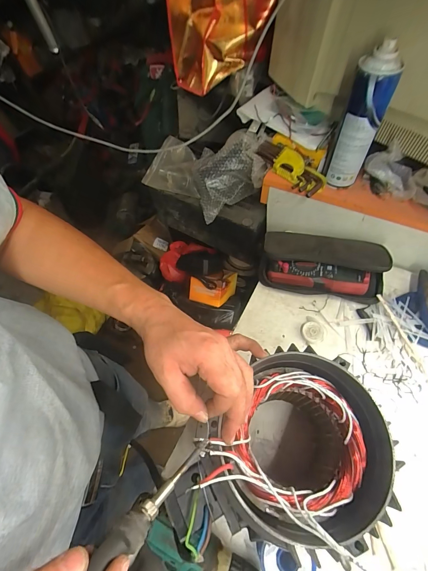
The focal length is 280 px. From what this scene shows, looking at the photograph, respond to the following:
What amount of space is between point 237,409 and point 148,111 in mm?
1042

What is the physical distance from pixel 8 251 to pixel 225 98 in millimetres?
584

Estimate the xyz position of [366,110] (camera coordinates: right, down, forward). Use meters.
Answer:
(0.233, -0.268, 0.428)

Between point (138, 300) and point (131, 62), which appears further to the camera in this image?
point (131, 62)

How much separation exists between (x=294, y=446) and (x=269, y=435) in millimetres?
40

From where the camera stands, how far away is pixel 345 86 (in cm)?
49.1

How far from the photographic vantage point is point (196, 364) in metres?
0.259

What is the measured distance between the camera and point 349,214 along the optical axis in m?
0.549

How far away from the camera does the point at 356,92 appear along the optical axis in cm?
42.5

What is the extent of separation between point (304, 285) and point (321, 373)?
0.826 feet

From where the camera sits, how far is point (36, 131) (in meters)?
1.627

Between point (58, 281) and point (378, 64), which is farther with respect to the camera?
point (378, 64)

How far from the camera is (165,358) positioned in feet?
0.866

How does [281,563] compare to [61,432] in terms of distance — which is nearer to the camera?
[61,432]

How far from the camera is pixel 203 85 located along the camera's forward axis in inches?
24.62

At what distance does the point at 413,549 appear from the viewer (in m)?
0.376

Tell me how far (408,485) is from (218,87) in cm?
83.7

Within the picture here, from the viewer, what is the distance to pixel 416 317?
0.515 m

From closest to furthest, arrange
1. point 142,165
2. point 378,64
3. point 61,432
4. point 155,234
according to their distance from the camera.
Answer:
point 61,432
point 378,64
point 155,234
point 142,165

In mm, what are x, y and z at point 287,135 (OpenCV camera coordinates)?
(149, -301, 564)

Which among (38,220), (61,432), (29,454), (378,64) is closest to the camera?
(29,454)

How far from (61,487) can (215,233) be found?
0.641m

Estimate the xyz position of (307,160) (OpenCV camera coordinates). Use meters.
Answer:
(0.190, -0.253, 0.567)
